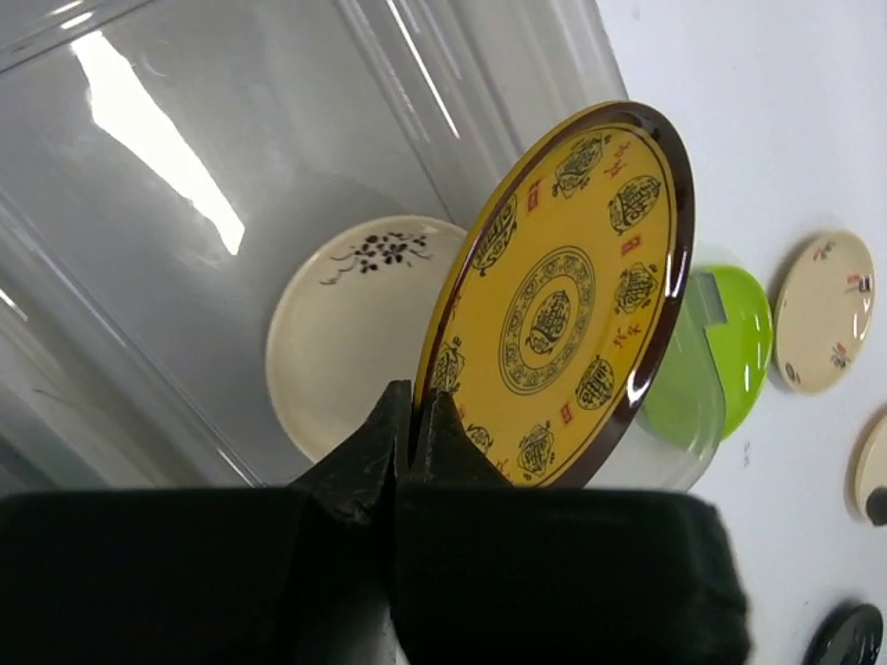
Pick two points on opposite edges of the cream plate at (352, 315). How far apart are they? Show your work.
Real size ≈ 13.2 cm
Edges: (304, 451), (390, 217)
Size in pixels = √((390 − 304)² + (451 − 217)²) = 249 px
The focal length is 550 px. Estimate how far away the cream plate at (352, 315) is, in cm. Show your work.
Depth = focal length × real size ÷ size in pixels = 550 × 13.2 ÷ 249 = 29.2 cm
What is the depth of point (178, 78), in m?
0.242
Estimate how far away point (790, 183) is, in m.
0.459
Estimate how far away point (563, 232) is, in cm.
17.9
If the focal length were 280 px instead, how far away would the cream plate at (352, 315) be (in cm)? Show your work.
Depth = focal length × real size ÷ size in pixels = 280 × 13.2 ÷ 249 = 14.8 cm
